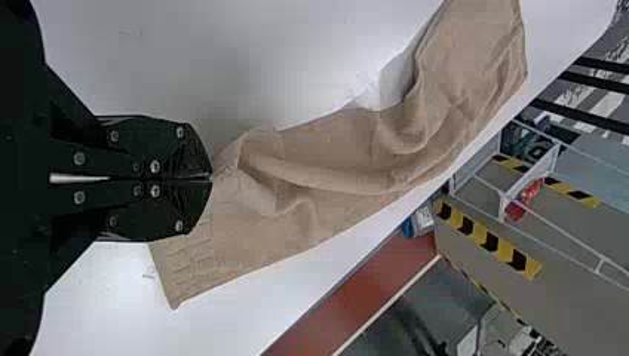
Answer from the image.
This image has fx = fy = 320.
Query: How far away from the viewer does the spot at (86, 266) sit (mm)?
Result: 330 millimetres
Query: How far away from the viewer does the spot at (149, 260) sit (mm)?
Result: 368 millimetres
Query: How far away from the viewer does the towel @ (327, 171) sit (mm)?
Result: 423 millimetres
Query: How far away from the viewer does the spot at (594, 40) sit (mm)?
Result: 770 millimetres
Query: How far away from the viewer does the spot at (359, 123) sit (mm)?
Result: 444 millimetres
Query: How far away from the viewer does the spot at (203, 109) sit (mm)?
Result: 321 millimetres
